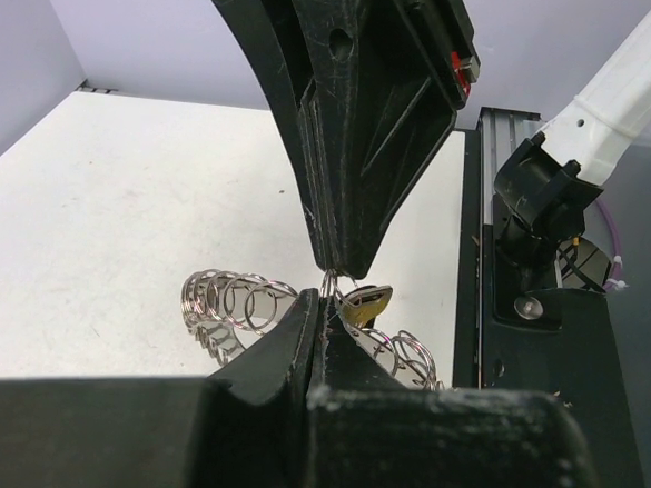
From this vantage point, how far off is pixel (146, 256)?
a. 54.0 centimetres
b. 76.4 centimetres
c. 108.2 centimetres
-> a
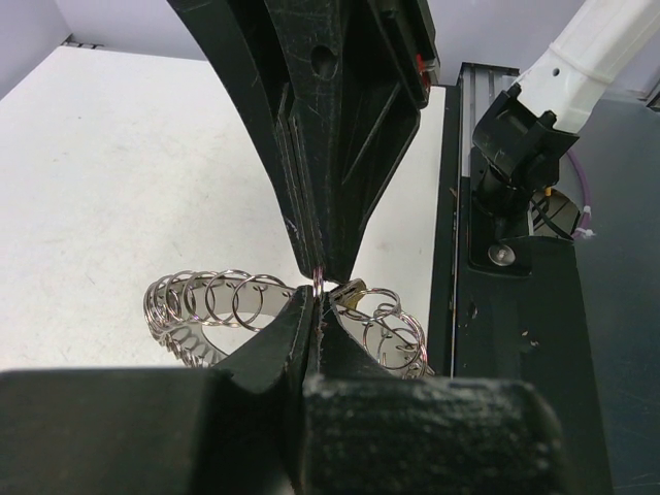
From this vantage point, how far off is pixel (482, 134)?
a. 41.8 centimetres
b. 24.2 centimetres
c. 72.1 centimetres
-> a
